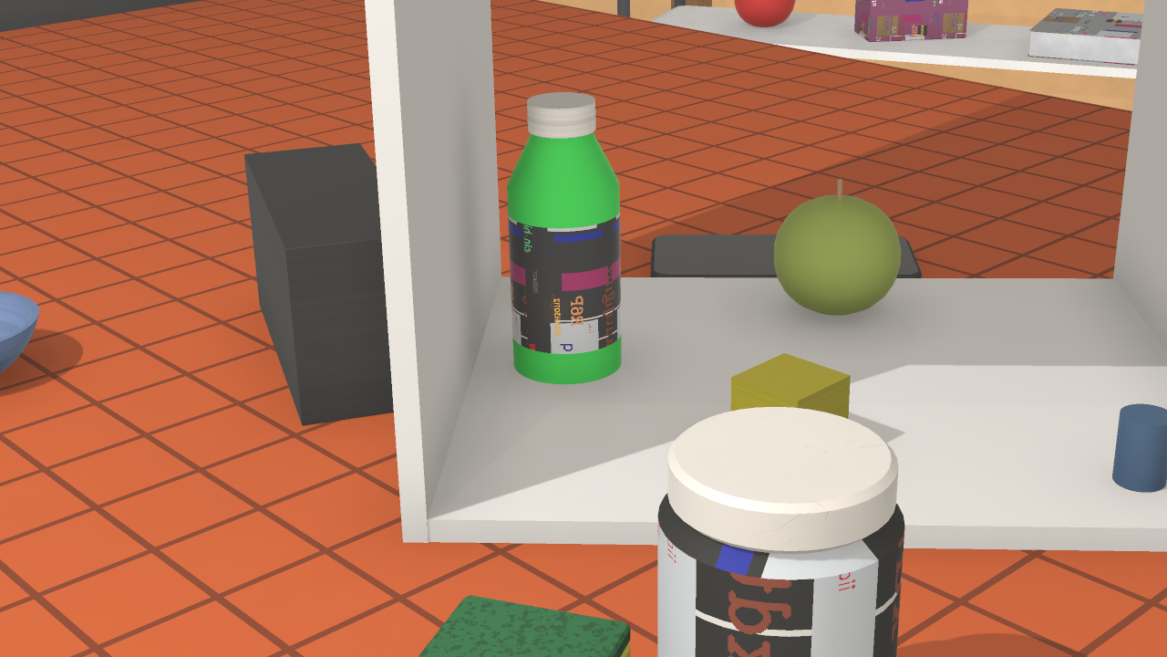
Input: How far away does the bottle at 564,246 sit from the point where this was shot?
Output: 689 millimetres
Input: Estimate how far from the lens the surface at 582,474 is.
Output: 632 millimetres
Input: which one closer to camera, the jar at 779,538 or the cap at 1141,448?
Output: the jar
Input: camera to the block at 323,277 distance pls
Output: 679 millimetres
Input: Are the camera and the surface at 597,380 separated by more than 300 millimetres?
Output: yes
